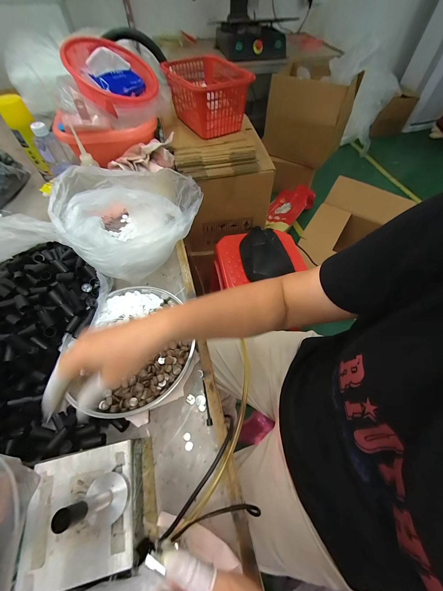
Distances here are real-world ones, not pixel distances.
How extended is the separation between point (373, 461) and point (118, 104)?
854 millimetres

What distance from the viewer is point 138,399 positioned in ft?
1.158

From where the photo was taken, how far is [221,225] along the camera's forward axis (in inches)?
34.63

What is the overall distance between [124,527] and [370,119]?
2631 mm

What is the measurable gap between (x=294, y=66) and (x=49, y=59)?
3.927ft

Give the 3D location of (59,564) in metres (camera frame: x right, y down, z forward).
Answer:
(-0.177, 0.293, 0.248)

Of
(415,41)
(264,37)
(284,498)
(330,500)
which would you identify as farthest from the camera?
(415,41)

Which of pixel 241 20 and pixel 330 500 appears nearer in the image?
pixel 330 500

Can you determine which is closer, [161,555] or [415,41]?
[161,555]

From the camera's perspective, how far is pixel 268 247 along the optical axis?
2.403 feet

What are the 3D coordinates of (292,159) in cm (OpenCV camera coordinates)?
(45.8, -87.8, 147.3)

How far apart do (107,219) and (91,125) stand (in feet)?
0.760

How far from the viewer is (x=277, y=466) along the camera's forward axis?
39.9 cm

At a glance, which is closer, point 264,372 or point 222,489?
point 222,489

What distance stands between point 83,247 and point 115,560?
16.56 inches

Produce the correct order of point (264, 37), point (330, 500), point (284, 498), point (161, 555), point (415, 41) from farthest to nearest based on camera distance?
point (415, 41) → point (264, 37) → point (284, 498) → point (330, 500) → point (161, 555)

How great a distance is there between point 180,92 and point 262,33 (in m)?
0.872

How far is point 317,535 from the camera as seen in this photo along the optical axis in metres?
0.331

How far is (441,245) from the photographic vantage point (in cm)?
17.5

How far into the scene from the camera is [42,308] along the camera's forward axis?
1.297 feet

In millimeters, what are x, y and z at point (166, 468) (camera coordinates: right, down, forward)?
(-80, 252, 333)

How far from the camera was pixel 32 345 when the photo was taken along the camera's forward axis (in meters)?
0.367

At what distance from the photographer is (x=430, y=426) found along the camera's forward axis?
0.626 feet
